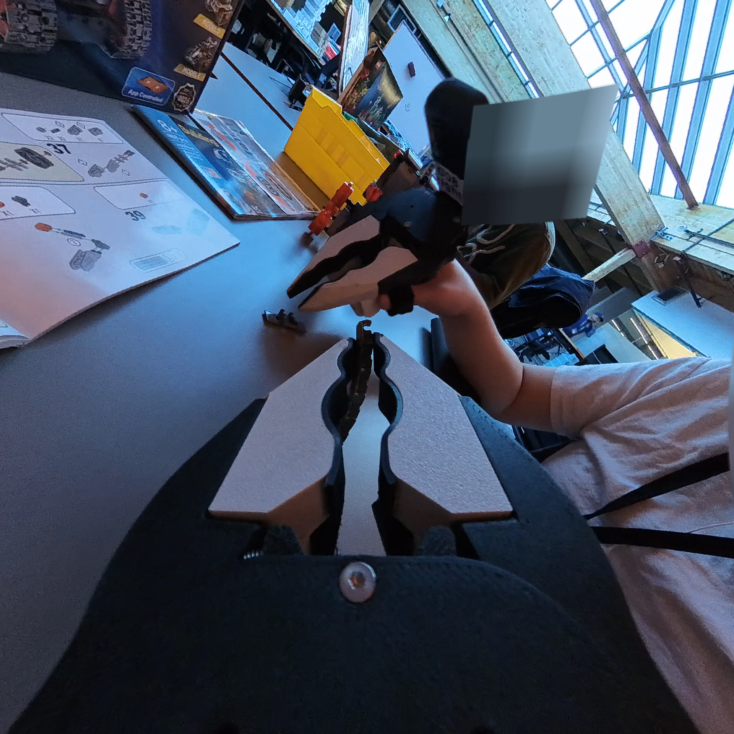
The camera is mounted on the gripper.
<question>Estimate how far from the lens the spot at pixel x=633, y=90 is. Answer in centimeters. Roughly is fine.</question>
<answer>453 cm.</answer>
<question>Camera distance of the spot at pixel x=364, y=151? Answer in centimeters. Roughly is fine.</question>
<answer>51 cm.</answer>
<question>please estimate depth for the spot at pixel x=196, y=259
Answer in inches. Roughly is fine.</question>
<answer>9 in.</answer>
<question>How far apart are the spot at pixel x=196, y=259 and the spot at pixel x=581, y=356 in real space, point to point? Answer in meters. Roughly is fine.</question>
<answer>5.31 m.</answer>
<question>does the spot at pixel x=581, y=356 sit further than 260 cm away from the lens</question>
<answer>Yes.</answer>
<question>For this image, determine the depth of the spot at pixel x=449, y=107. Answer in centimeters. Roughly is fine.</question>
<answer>20 cm.</answer>
